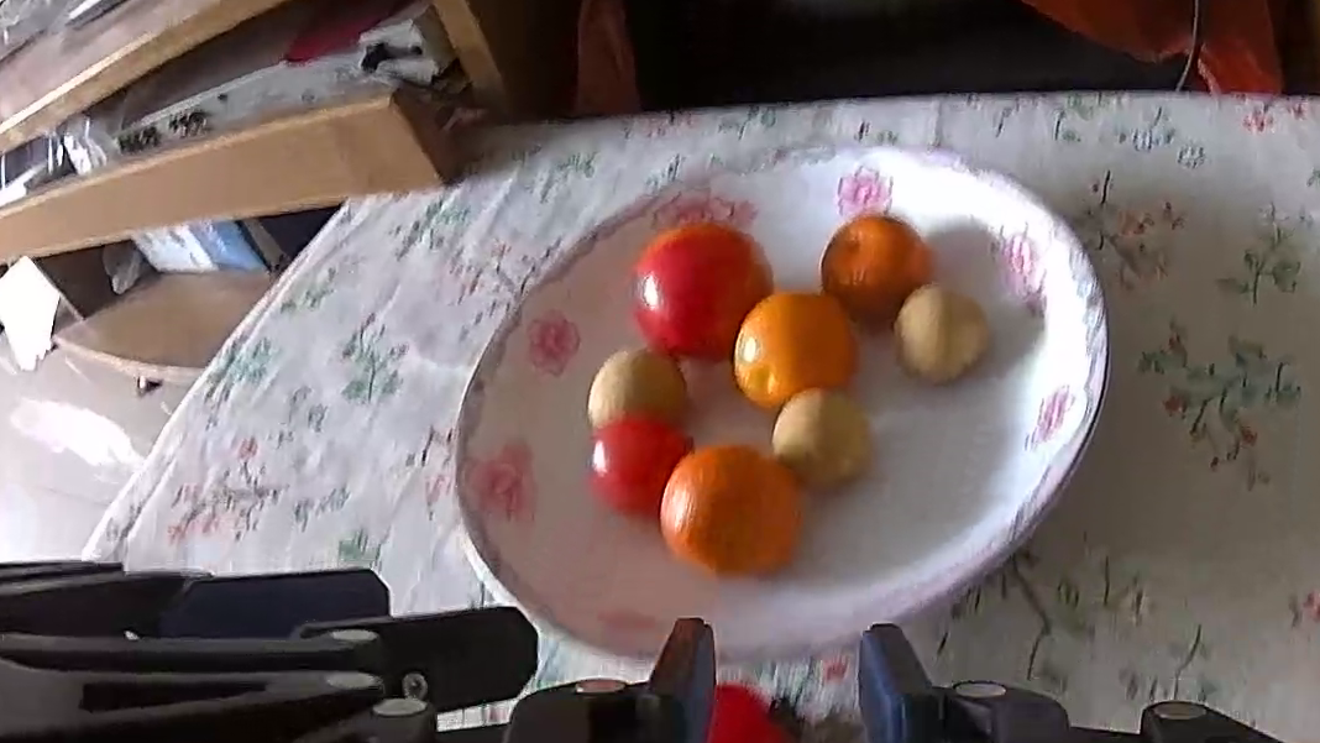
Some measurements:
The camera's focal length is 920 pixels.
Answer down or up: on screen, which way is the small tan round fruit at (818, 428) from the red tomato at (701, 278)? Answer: down
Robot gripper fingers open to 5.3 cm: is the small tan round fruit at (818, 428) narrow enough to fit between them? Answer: yes
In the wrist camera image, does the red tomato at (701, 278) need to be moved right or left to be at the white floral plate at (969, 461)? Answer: right
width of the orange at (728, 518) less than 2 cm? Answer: no
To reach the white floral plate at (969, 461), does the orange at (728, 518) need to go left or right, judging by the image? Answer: right
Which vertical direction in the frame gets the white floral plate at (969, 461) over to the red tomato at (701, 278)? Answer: up
